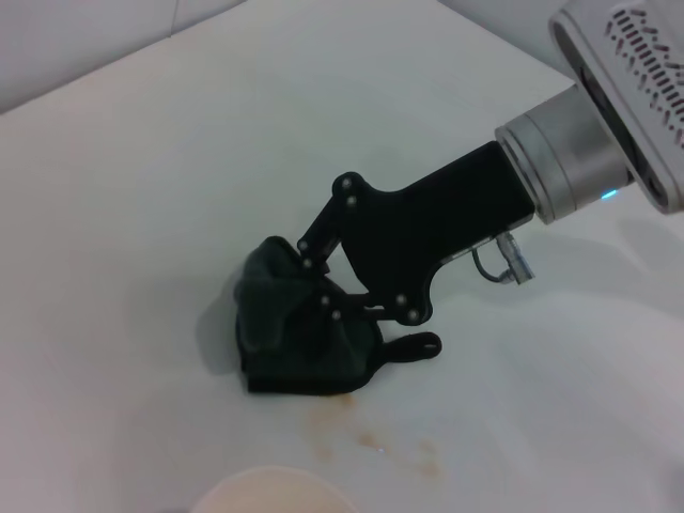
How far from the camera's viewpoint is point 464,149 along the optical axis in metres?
0.608

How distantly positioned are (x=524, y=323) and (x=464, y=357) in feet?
0.233

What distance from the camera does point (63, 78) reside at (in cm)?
47.4

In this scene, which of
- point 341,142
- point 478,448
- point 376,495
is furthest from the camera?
point 341,142

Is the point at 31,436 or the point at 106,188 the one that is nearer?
the point at 31,436

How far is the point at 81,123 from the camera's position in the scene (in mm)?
445

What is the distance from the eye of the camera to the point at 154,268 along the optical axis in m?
0.388

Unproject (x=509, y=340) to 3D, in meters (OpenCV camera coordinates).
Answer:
(0.122, 0.057, 0.459)

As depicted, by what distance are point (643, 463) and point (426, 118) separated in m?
0.348

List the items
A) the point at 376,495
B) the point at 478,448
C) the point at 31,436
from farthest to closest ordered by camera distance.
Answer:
the point at 478,448 → the point at 376,495 → the point at 31,436

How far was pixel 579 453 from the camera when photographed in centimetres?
41.4

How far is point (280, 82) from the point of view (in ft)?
1.866

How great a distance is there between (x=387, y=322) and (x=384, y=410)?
0.217 feet

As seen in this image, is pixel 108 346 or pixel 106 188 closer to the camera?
pixel 108 346

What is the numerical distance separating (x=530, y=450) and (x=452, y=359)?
71mm

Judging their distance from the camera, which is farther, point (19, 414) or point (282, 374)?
point (282, 374)

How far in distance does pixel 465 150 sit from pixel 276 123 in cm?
18.7

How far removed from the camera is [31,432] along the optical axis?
0.991 ft

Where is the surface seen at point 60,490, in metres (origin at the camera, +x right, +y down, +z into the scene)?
(-0.121, 0.102, 0.291)

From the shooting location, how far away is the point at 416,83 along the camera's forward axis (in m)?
0.657

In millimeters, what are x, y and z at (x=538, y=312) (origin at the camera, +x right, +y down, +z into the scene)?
(153, 40, 491)

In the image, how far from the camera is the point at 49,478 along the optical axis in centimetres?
29.2

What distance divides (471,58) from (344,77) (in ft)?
0.668
